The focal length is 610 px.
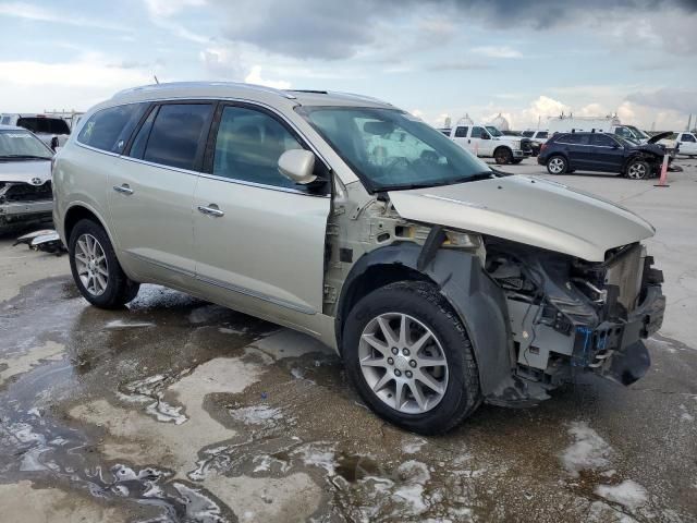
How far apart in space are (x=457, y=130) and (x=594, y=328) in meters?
27.5

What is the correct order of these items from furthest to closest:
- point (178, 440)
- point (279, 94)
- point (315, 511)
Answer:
1. point (279, 94)
2. point (178, 440)
3. point (315, 511)

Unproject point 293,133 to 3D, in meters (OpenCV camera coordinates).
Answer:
(-0.34, -0.79, 3.73)

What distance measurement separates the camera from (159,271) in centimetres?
459

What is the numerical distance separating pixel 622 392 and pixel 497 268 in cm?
144

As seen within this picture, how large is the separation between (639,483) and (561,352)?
0.72m

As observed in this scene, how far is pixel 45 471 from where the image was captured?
2928 mm

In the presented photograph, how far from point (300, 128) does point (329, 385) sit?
1.64 metres

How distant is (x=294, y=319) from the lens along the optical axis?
3801mm

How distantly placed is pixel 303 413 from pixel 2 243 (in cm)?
691

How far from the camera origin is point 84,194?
5.02 meters

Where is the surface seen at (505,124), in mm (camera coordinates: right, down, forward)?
(11665, -10132, 44875)

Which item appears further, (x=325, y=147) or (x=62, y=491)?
(x=325, y=147)

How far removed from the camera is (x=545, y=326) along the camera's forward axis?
117 inches

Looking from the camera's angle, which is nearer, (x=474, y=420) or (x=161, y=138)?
(x=474, y=420)

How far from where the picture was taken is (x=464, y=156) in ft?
14.5

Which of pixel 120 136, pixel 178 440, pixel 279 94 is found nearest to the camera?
pixel 178 440

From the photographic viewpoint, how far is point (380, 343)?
3.35 m

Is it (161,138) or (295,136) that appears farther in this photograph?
(161,138)

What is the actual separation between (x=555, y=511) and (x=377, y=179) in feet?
6.41

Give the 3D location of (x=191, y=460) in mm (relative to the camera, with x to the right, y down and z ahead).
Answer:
(-789, 996, 3035)

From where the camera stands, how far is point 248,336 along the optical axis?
471 centimetres

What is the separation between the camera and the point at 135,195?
4.55 meters
